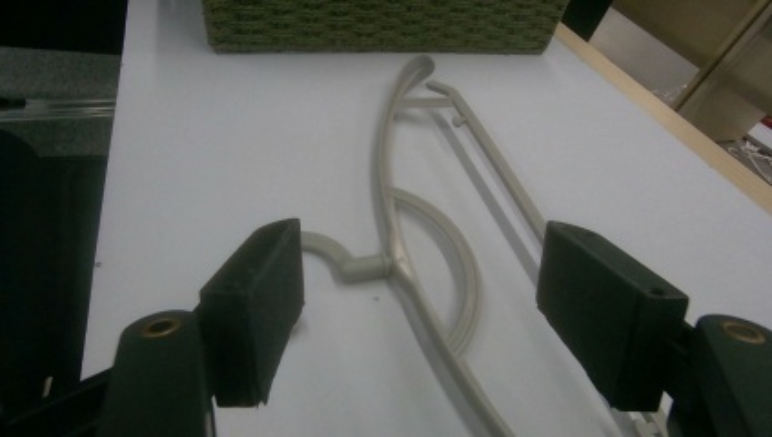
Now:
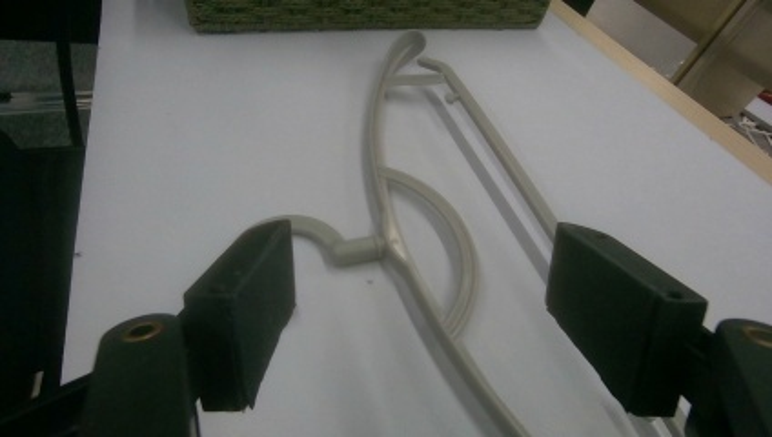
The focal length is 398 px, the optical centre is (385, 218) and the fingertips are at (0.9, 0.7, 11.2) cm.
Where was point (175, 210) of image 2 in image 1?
[191, 221]
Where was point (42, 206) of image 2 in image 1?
[62, 216]
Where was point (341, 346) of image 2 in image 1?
[347, 361]
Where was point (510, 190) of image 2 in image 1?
[513, 212]
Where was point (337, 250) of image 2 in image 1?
[346, 267]
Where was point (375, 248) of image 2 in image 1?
[383, 266]
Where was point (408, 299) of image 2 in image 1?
[413, 316]
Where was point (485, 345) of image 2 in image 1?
[486, 363]
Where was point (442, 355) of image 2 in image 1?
[445, 372]
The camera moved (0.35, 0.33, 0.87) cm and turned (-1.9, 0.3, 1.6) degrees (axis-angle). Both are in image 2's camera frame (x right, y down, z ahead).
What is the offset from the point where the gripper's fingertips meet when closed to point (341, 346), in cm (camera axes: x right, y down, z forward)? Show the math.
Match in image 1: (347, 361)
Lens distortion: small
Without the rotation = (347, 361) rotated by (1.9, -0.3, -1.6) degrees = (349, 347)
Parallax in x = 349 − 341 = 8 px, too small to triangulate
Estimated depth ≈ 18.9 cm
Right of the camera = (x − centre x) × depth ÷ focal length = (341 − 385) × 18.9 ÷ 398 = -2.1 cm
Down from the camera = (y − centre y) × depth ÷ focal length = (346 − 218) × 18.9 ÷ 398 = 6.1 cm
Offset = (right, down, depth) − fingertips = (-2.1, 6.1, 18.9) − (0.9, 0.7, 11.2) = (-3.0, 5.4, 7.7) cm
Between the fingers? no
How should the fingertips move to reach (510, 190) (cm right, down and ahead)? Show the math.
Match in image 1: (513, 212)
Lens distortion: small
Without the rotation = (513, 212) rotated by (1.9, -0.3, -1.6) degrees = (510, 195)
Parallax in y = 195 − 190 = 5 px, too small to triangulate
Estimated depth ≈ 27.9 cm
Right of the camera = (x − centre x) × depth ÷ focal length = (510 − 385) × 27.9 ÷ 398 = 8.8 cm
Down from the camera = (y − centre y) × depth ÷ focal length = (190 − 218) × 27.9 ÷ 398 = -2.0 cm
Offset = (right, down, depth) − fingertips = (8.8, -2.0, 27.9) − (0.9, 0.7, 11.2) = (7.9, -2.7, 16.7) cm
Between the fingers? no
